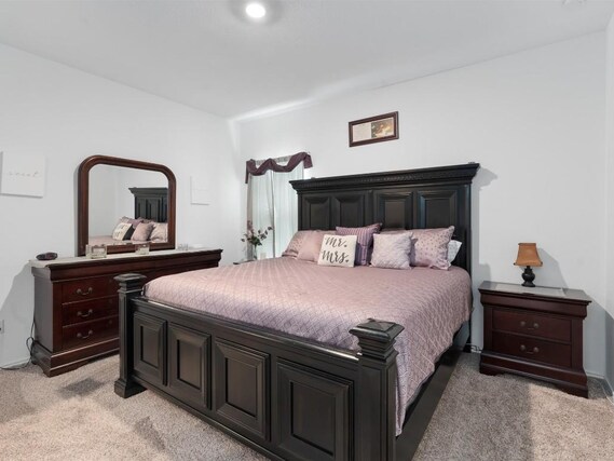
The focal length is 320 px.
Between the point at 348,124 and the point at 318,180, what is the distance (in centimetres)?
74

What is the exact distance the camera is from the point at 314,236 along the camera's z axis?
3.34m

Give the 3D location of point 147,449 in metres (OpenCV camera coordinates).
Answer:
(-0.84, 1.15, 1.69)

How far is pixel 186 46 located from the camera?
2.74 meters

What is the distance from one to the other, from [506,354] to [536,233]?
3.49ft

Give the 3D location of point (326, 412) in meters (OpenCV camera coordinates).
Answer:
(0.08, 0.75, 1.32)

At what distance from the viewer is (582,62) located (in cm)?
256

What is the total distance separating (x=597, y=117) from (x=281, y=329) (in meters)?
2.96

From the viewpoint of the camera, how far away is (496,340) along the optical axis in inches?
99.4

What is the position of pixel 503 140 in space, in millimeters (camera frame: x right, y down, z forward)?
(1787, -814, 2885)

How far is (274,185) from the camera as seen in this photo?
448 cm

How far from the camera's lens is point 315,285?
6.46 feet

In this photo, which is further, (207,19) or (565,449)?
(207,19)

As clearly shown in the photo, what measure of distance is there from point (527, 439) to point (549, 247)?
1616 millimetres

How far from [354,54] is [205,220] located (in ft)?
9.17

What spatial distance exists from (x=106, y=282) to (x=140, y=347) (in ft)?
3.59

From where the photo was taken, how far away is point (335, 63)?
301cm

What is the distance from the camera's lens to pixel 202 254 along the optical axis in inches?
149

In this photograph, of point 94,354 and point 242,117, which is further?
point 242,117

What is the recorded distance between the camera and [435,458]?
161 centimetres

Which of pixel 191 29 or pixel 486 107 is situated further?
pixel 486 107

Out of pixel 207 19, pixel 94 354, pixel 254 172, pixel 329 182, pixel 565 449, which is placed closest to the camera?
pixel 565 449

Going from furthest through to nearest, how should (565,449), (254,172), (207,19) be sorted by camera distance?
1. (254,172)
2. (207,19)
3. (565,449)
